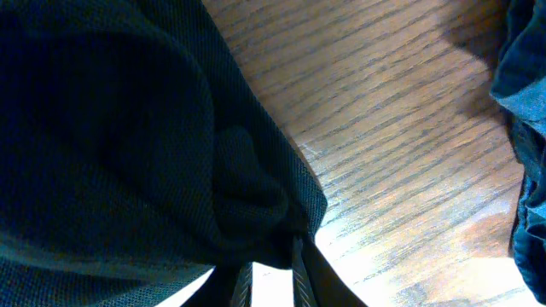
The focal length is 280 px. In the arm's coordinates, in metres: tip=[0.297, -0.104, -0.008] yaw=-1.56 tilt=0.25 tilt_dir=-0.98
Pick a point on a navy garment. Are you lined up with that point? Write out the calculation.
Navy garment: pixel (518, 89)
Going straight down, the gripper lands at: (269, 253)
Error right in the image: about 0.061 m
Error up in the image: about 0.055 m
Image right, in the arm's axes = (cos(yaw), sin(yaw)) = (cos(-1.56), sin(-1.56)) = (0.011, -1.000)
Image up, in the arm's axes = (-sin(yaw), cos(yaw)) = (1.000, 0.011)
Move = error right * image right + error up * image up = 0.061 * (0.011, -1.000) + 0.055 * (1.000, 0.011) = (0.056, -0.060) m
New position = tip + move = (0.297, -0.104) + (0.056, -0.060) = (0.353, -0.164) m
Length of the move = sqrt(0.056^2 + (-0.060)^2) = 0.082 m
Lined up (within 0.02 m)? 0.082 >= 0.02, so no
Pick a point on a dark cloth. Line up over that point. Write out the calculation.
Dark cloth: pixel (159, 188)
Going straight down, the gripper lands at: (269, 253)
Error right in the image: about -0.031 m
Error up in the image: about 0.030 m
Image right, in the arm's axes = (cos(yaw), sin(yaw)) = (cos(-1.56), sin(-1.56)) = (0.011, -1.000)
Image up, in the arm's axes = (-sin(yaw), cos(yaw)) = (1.000, 0.011)
Move = error right * image right + error up * image up = -0.031 * (0.011, -1.000) + 0.030 * (1.000, 0.011) = (0.030, 0.031) m
New position = tip + move = (0.297, -0.104) + (0.030, 0.031) = (0.327, -0.073) m
Length of the move = sqrt(0.030^2 + 0.031^2) = 0.043 m
Lined up to begin with (within 0.02 m)? 0.043 >= 0.02, so no
